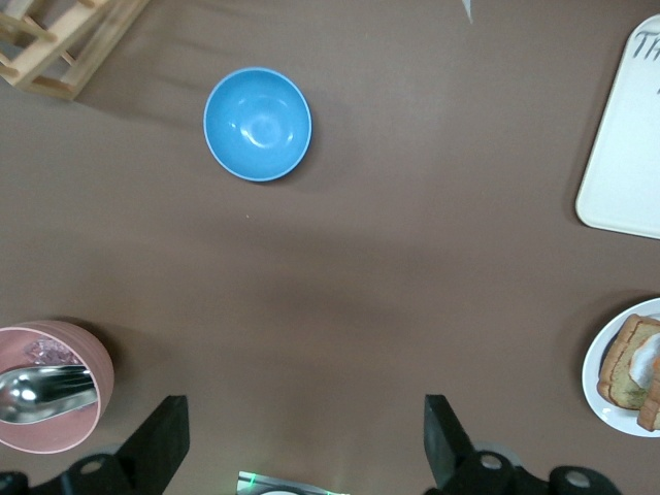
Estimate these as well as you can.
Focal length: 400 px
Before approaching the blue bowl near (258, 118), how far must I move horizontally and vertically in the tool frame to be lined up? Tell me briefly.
Go 8.9 cm to the left and 20.5 cm up.
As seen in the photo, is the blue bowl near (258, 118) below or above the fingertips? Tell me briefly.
In the photo, the blue bowl near (258, 118) is above the fingertips.
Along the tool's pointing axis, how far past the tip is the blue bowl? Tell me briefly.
I'd say 37.7 cm.
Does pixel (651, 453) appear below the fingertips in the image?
Yes.
